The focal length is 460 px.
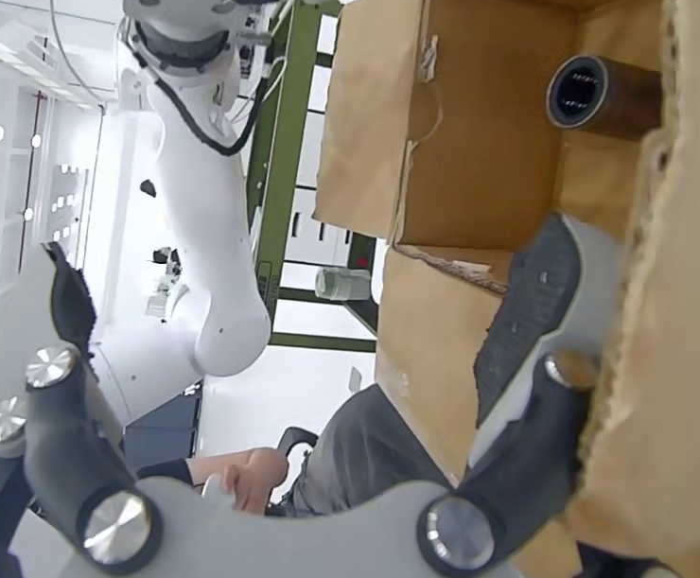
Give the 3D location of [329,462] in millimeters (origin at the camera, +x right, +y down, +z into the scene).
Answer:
(-45, 309, 850)

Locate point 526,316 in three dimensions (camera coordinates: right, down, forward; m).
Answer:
(0.033, 0.005, 0.092)

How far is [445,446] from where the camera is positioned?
0.989ft

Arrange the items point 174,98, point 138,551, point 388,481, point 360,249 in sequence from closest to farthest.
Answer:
point 138,551 → point 174,98 → point 388,481 → point 360,249

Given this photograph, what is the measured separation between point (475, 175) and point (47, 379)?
38.7 centimetres

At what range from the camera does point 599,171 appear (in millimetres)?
373

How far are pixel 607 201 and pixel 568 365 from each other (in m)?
0.341

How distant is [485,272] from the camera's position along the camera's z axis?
0.928 ft

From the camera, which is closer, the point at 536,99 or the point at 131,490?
the point at 131,490

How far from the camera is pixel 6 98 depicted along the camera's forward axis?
5135 mm

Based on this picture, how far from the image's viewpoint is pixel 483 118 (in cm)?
39.7

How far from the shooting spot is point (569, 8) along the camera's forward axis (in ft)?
1.265

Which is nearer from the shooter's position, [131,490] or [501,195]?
[131,490]

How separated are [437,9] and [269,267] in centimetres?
57.2

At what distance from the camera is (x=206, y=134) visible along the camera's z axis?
33.1 centimetres

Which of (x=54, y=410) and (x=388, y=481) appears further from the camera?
(x=388, y=481)

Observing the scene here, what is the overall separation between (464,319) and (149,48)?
26.6 centimetres

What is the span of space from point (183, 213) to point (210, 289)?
96 millimetres

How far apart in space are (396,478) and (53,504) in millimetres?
757

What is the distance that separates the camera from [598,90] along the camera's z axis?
0.301 metres

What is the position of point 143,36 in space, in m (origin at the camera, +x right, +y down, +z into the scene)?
(-0.135, -0.161, 0.256)

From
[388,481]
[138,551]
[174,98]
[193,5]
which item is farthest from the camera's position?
[388,481]

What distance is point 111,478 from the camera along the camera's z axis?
0.065m
